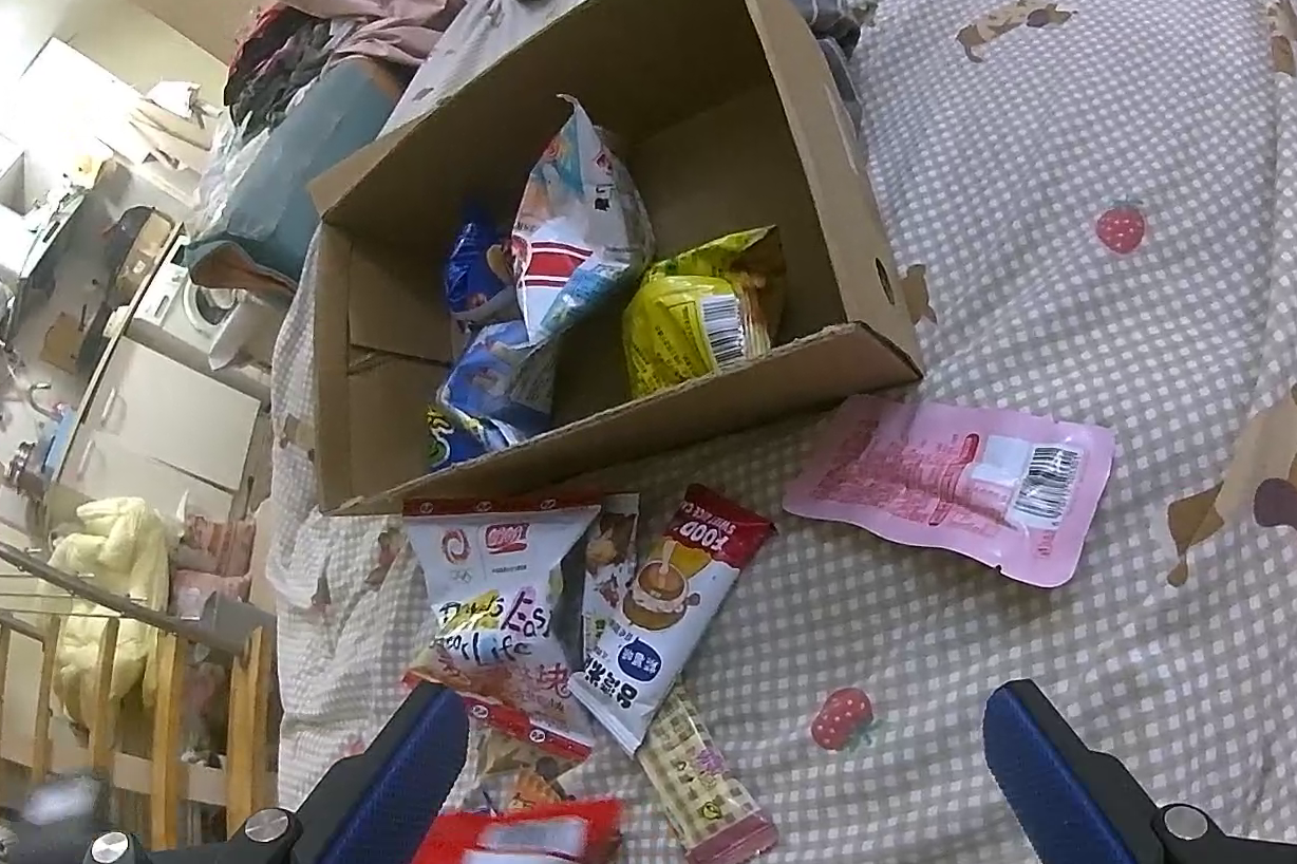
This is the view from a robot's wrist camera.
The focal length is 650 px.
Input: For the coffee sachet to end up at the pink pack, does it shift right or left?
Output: Right
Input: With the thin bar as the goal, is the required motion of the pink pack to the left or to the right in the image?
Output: Left
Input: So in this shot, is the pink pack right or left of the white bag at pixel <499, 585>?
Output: Right
